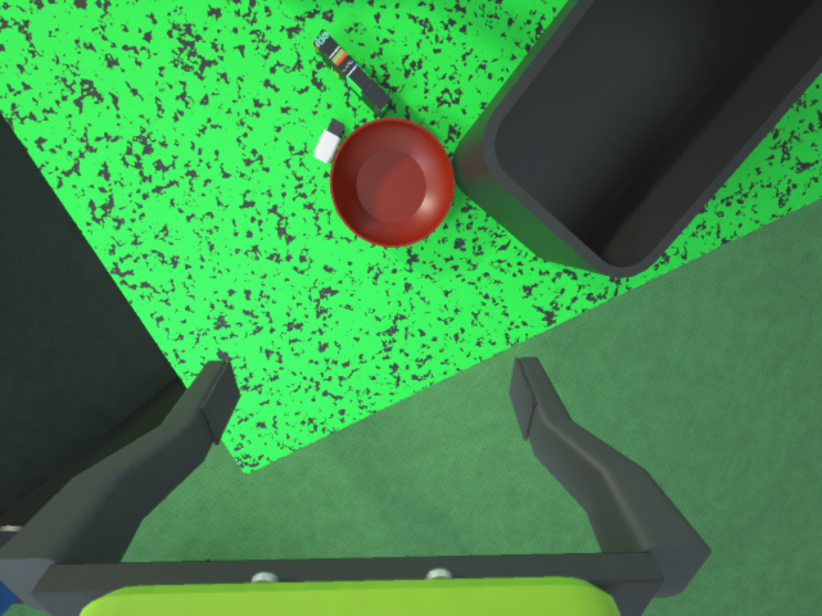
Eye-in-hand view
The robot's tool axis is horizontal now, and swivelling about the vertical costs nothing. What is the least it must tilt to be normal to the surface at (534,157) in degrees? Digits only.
90

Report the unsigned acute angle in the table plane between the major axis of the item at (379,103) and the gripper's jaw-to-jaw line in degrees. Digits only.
43

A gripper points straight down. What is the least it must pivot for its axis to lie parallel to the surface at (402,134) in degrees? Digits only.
43

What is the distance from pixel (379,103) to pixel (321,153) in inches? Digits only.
2.5

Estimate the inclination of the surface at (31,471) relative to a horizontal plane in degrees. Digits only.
90

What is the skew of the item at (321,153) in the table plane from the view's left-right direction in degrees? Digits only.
62

